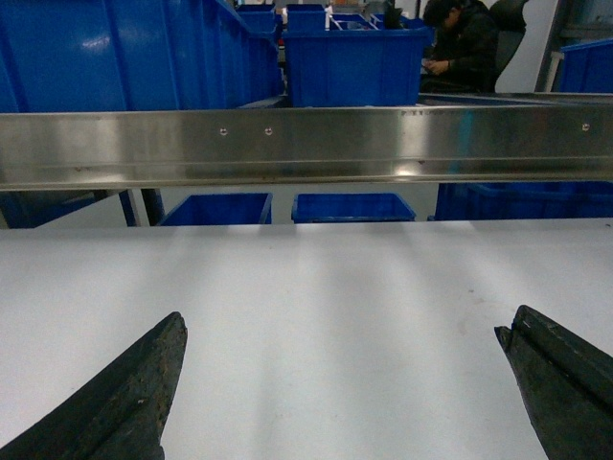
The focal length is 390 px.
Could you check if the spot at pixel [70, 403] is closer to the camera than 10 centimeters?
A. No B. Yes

B.

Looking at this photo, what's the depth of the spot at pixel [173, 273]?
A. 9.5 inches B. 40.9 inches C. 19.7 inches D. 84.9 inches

C.

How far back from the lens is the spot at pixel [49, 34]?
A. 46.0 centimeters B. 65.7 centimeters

A.

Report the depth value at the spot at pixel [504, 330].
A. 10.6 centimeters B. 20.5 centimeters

A.

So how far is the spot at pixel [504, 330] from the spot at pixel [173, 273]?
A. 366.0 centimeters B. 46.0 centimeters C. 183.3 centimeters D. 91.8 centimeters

B.

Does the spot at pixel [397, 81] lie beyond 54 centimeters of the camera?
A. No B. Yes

B.

